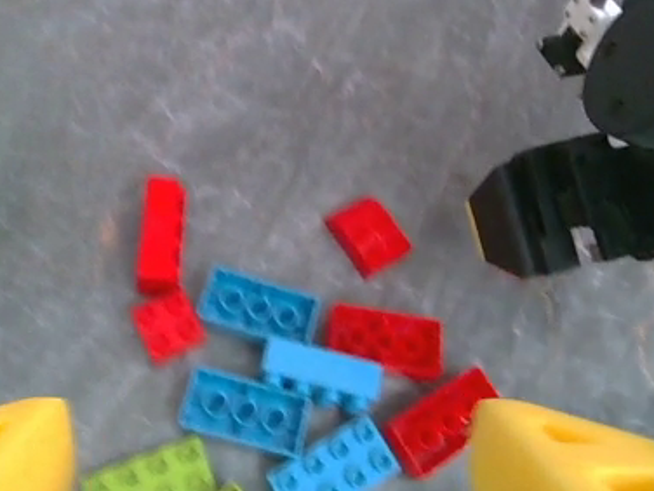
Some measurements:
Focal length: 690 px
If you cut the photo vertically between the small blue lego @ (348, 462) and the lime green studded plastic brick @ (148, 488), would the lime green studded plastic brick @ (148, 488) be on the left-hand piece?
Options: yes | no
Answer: yes
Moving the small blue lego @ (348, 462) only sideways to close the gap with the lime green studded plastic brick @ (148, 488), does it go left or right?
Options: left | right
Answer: left
